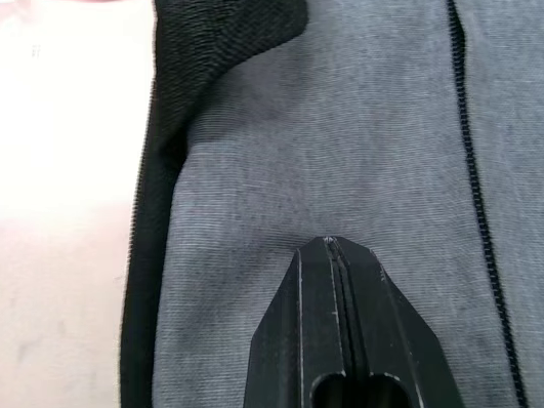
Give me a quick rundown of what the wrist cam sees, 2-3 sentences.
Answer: A grey piece of fabric with black edging fills most of the view, with a dark seam or zipper-like line running down the right side. Part of the black material is folded over near the top left. A pale surface shows on the left, and the black gripper comes in from the bottom.
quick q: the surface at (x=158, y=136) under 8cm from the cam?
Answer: No
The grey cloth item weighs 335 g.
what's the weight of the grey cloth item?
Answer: 335 g
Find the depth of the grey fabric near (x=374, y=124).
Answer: 10.5cm
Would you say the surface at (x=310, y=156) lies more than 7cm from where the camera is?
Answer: Yes
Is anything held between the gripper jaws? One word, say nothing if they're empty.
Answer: Nothing
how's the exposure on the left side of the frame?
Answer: Overexposed, nearly washed out
